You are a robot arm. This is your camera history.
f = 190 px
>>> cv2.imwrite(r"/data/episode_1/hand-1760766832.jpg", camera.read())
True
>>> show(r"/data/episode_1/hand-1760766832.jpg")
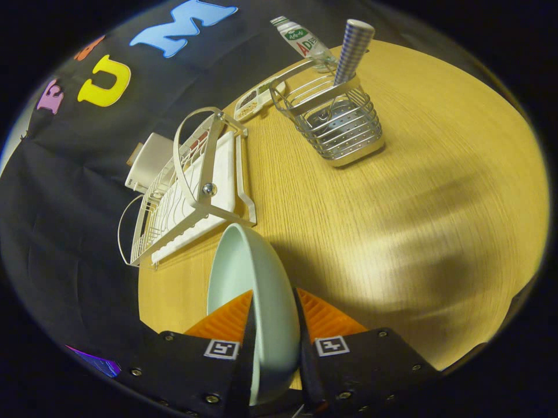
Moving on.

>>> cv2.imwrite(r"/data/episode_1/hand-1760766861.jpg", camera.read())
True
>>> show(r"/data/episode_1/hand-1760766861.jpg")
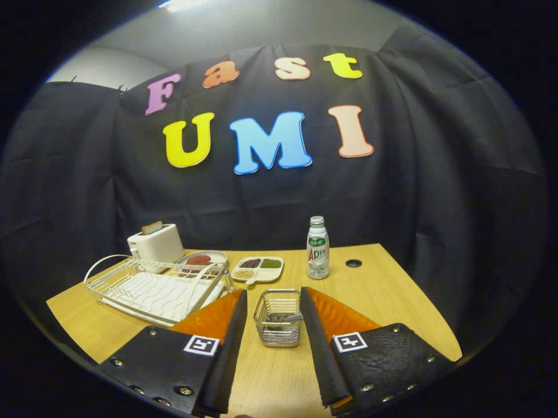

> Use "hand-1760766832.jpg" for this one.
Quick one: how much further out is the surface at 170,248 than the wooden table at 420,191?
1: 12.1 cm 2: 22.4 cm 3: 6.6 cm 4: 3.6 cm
2
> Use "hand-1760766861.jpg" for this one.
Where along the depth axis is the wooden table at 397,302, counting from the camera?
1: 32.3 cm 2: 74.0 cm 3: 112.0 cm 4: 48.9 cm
1
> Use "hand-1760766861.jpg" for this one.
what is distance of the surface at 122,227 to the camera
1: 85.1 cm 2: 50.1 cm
1
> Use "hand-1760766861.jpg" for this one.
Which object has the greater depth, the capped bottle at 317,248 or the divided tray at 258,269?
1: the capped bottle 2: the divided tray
2
